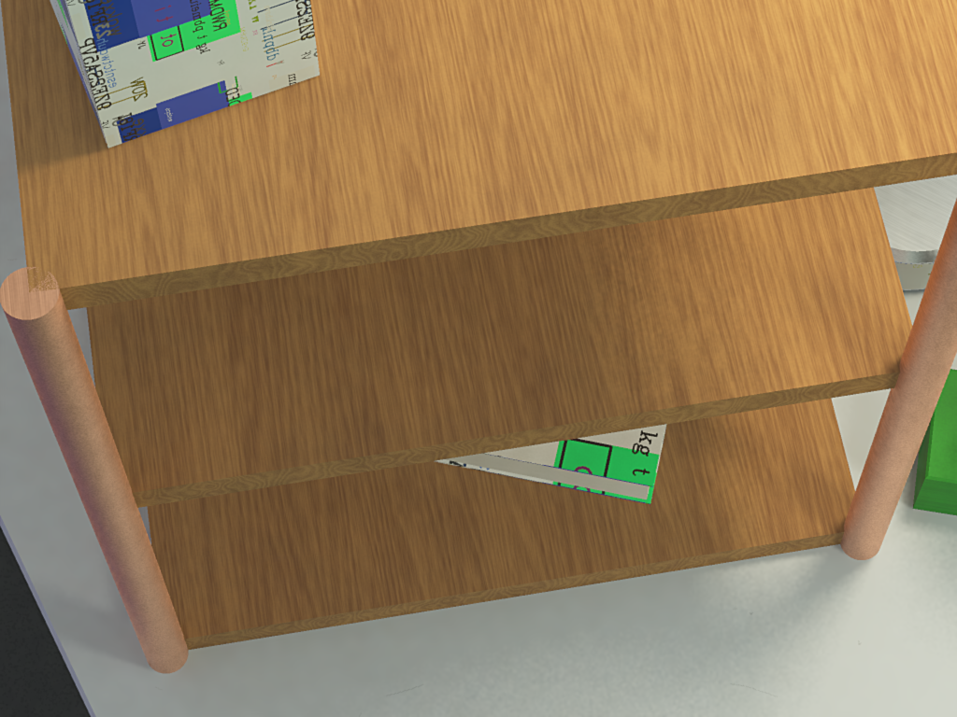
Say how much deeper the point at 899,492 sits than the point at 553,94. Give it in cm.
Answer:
23.1 cm
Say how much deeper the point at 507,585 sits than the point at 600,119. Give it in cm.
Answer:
28.0 cm
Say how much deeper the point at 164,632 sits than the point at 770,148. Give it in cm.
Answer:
24.2 cm
